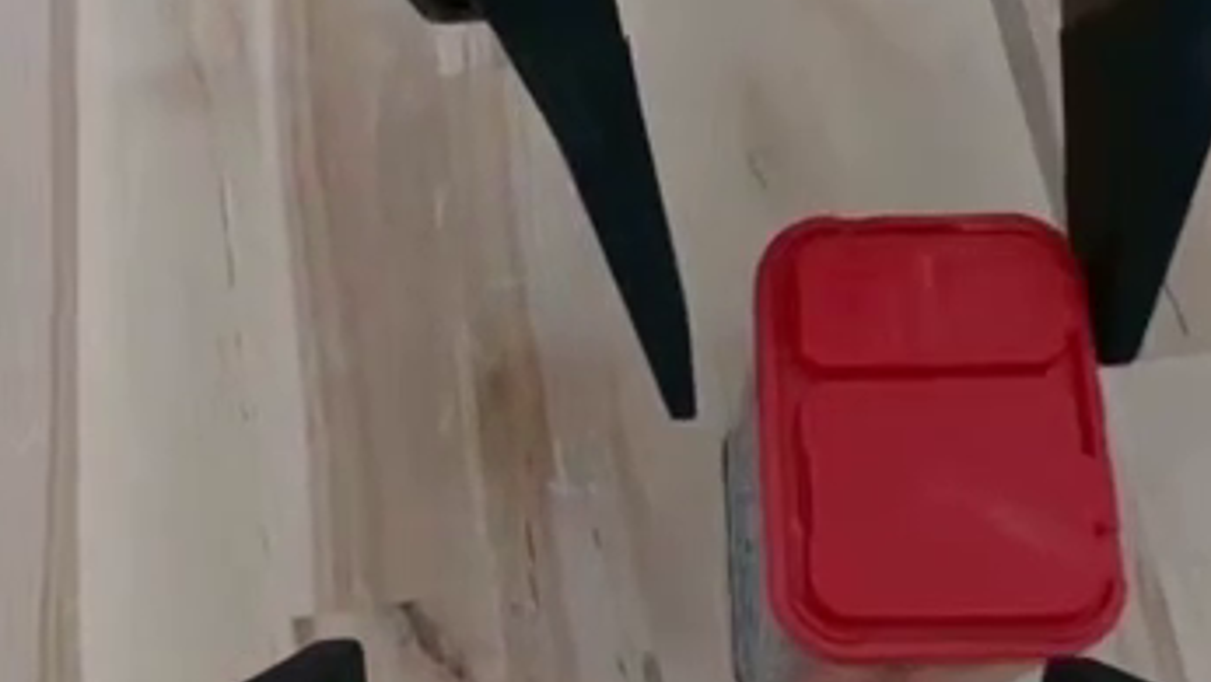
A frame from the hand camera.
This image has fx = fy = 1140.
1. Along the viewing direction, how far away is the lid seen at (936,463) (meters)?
0.155 m, roughly.
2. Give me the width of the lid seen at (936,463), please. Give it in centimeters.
About 4.6 cm, judging by the image.
